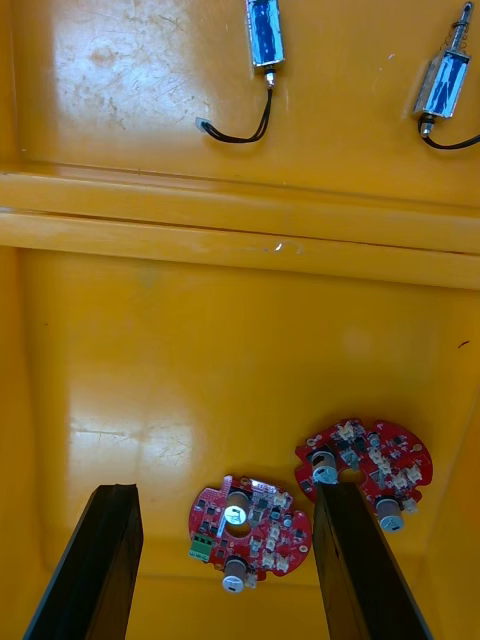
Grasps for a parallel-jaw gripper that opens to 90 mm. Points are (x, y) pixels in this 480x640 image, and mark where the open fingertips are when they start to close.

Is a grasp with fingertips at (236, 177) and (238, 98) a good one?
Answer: Yes

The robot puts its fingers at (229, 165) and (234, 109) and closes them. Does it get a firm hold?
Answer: Yes

